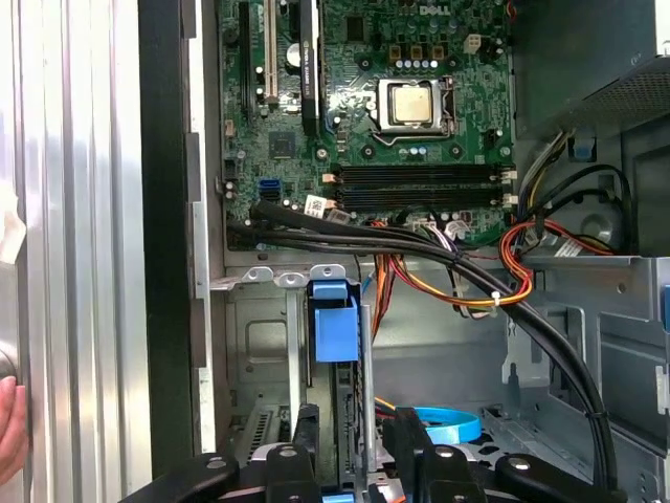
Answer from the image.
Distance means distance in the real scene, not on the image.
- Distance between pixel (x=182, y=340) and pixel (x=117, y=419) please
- About 22.8 cm, straight-line.
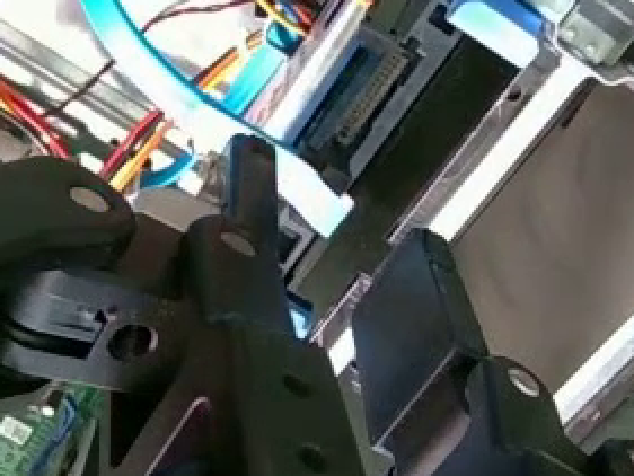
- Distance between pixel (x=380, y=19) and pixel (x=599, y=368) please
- About 8.6 cm, straight-line.
